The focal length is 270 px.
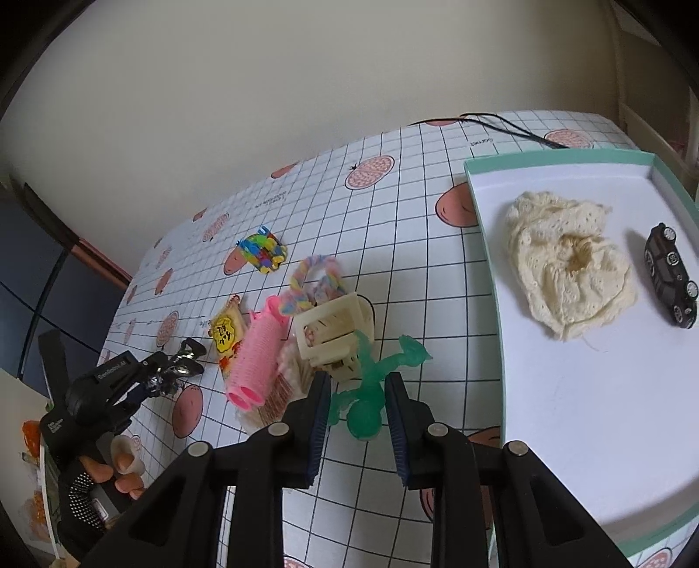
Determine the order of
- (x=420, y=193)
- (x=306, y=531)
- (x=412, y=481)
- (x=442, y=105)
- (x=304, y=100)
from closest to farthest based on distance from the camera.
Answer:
(x=412, y=481), (x=306, y=531), (x=420, y=193), (x=442, y=105), (x=304, y=100)

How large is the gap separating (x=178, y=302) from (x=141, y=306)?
0.237 m

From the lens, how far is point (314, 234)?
11.19 inches

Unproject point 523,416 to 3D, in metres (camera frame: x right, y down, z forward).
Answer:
(0.093, 0.060, 0.119)

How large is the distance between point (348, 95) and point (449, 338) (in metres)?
0.430

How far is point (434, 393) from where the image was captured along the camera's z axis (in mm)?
152

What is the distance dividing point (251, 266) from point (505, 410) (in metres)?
0.303

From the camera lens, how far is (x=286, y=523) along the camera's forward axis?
143 millimetres

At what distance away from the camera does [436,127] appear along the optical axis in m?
0.299

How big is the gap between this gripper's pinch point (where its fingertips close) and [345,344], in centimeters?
4.2

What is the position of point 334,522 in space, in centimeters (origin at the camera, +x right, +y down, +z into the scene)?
(-1.3, 13.8, 13.3)

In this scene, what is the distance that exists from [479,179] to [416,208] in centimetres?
6.6

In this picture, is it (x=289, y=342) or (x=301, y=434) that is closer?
(x=301, y=434)

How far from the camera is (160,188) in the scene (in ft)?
1.931

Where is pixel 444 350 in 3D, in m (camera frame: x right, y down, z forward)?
(0.057, 0.027, 0.163)

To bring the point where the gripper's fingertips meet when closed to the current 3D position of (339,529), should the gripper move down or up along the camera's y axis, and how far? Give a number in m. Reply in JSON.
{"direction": "down", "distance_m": 0.105}

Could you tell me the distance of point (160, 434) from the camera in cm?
24.7

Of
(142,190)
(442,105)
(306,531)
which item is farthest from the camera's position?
(142,190)

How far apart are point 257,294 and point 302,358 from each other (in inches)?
5.12

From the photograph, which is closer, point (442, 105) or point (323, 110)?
point (442, 105)

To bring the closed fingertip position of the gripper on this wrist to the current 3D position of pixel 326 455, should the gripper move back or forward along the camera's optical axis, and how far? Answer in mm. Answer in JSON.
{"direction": "forward", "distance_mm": 31}

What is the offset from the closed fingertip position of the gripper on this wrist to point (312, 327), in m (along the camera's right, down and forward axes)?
(-0.030, -0.023, 0.054)

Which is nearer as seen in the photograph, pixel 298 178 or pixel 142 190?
pixel 298 178

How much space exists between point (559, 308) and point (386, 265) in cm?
13.7

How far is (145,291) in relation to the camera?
0.527m

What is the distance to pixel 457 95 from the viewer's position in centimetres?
31.0

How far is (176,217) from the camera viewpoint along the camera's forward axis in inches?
27.78
